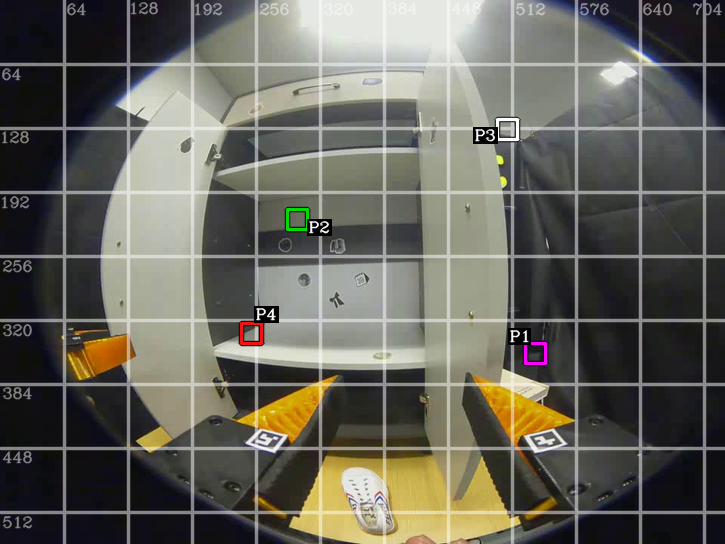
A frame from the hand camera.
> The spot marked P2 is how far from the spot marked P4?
40.3 cm
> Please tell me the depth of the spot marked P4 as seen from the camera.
59.9 cm
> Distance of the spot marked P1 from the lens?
75.8 cm
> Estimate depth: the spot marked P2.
71.2 cm
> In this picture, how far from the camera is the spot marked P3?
94.8 cm
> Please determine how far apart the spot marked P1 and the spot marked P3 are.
136.6 cm
